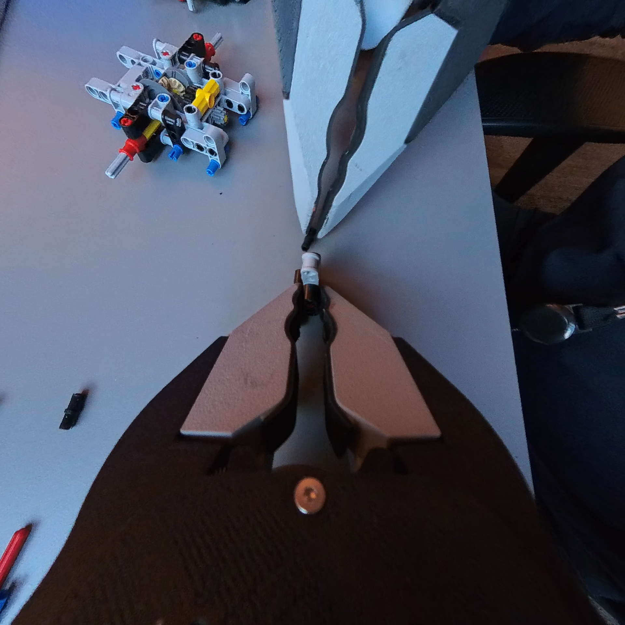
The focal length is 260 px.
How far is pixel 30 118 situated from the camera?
0.166 meters

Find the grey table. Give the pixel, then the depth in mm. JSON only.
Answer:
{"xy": [169, 270], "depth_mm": 152}

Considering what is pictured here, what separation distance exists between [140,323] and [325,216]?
0.118 m

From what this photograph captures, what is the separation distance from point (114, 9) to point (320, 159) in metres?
0.224

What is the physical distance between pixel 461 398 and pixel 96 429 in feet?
0.526

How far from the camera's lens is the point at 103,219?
0.155m

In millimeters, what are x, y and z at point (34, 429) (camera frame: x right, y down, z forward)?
(-133, 56, 125)

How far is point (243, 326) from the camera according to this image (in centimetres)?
10.0

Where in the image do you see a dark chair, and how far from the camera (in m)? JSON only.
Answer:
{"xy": [554, 111], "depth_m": 0.249}

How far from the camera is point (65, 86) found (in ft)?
0.573

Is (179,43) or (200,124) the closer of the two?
(200,124)

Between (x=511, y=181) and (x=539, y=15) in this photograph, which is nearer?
(x=539, y=15)

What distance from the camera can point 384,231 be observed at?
172mm

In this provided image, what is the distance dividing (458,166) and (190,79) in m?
0.189

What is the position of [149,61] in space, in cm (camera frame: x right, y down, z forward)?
(-10.3, -15.8, 16.6)

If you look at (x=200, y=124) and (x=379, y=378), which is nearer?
(x=379, y=378)

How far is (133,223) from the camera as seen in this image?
15.6 cm

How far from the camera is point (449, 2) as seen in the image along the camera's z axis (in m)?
0.100

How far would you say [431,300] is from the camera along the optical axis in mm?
163
